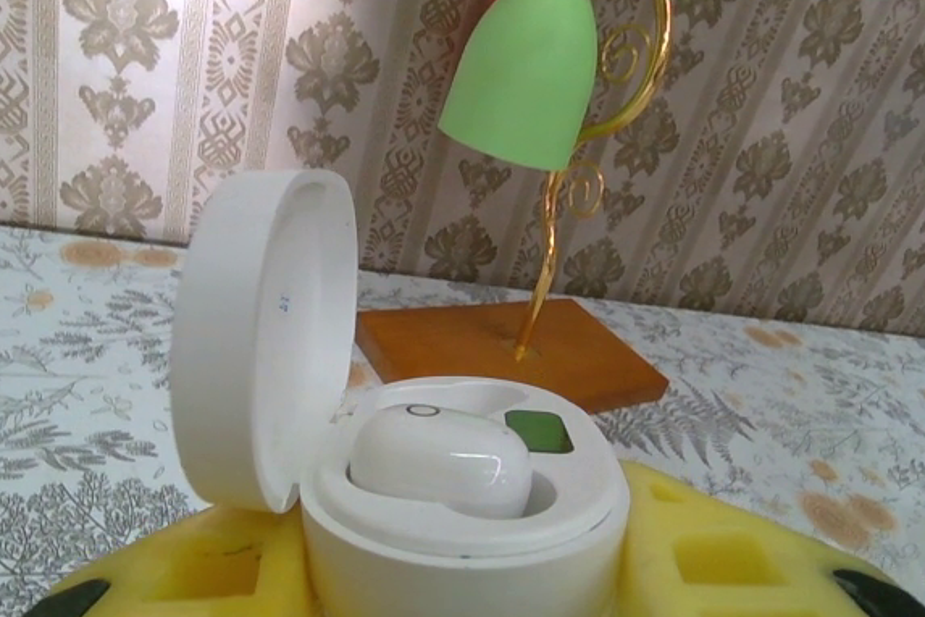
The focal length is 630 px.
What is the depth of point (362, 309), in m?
0.479
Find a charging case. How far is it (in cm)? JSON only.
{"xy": [417, 579], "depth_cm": 5.9}
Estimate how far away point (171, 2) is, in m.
0.421
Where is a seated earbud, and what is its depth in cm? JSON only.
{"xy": [457, 459], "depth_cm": 6.8}
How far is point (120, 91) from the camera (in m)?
0.439
